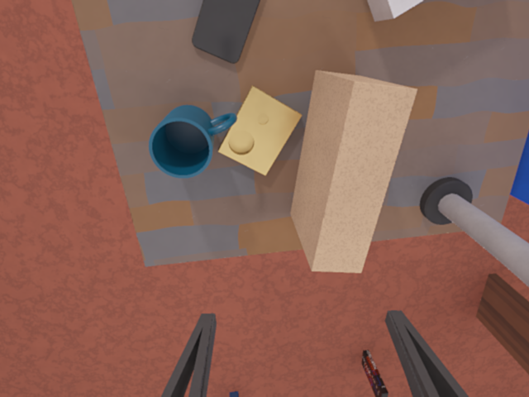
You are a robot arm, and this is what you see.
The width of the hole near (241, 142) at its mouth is 4 centimeters.
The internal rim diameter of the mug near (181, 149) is 7 centimeters.
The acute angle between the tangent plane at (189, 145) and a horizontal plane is 0 deg.
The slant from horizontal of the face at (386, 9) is 89 deg.
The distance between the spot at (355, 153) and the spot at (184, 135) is 26 centimeters.
